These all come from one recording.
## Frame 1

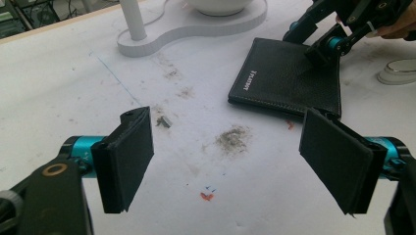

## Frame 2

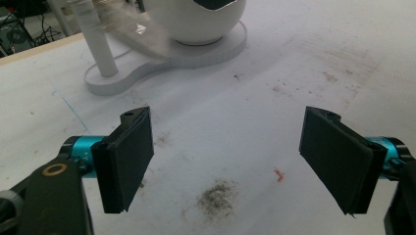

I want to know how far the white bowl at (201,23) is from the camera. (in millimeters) 251
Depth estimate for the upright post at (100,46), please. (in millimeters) 227
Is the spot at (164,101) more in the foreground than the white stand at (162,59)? Yep
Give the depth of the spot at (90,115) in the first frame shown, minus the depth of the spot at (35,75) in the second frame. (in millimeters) -71
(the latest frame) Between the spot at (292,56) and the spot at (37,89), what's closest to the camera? spot at (37,89)
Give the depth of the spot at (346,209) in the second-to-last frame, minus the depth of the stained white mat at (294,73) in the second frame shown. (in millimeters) -198
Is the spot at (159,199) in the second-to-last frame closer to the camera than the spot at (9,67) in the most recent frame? Yep
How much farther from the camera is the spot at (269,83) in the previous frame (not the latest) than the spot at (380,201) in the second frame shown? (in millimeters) 54
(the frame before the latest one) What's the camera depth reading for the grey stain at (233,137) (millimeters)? 186
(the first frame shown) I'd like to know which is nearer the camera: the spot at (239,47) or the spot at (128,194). spot at (128,194)
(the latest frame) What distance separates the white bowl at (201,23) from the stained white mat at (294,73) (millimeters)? 133
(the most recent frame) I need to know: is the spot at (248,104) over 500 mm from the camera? Nope
